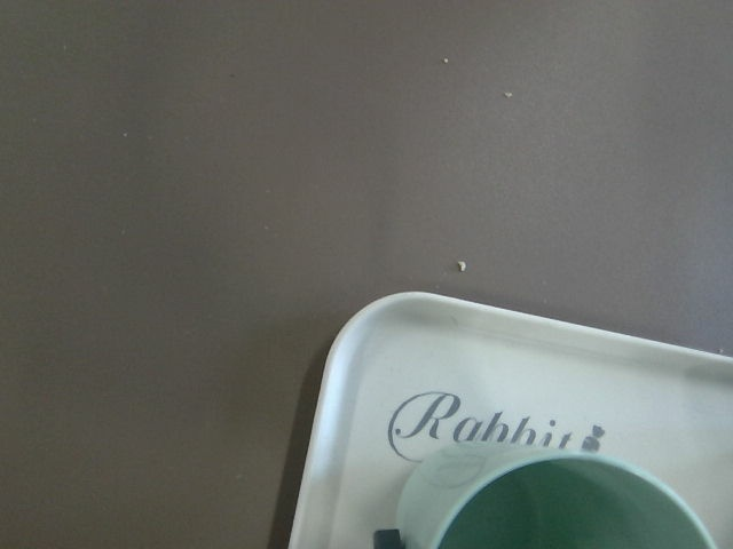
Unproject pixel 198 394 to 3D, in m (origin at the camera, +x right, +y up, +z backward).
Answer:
(-0.063, -0.044, -0.199)

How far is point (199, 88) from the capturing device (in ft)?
0.712

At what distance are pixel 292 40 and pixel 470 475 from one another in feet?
0.612

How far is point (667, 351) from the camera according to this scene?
0.222m

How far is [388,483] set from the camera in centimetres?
20.2

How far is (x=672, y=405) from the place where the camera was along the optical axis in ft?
0.734

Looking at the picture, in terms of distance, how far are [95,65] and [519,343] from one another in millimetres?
204

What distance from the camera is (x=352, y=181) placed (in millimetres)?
220

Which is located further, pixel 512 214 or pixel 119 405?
pixel 512 214

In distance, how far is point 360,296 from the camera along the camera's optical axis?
0.700ft

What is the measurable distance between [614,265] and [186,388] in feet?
0.604

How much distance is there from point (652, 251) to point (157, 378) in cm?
21.3

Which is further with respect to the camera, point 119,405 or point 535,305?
point 535,305

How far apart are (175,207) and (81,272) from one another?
42 millimetres

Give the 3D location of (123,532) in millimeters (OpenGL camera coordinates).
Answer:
(-86, -90, -188)

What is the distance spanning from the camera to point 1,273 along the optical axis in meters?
0.196

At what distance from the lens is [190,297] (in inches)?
8.03

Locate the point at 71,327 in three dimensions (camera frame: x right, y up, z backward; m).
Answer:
(-0.109, -0.018, -0.196)

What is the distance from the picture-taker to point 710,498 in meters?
0.220

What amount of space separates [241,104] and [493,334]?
0.140m
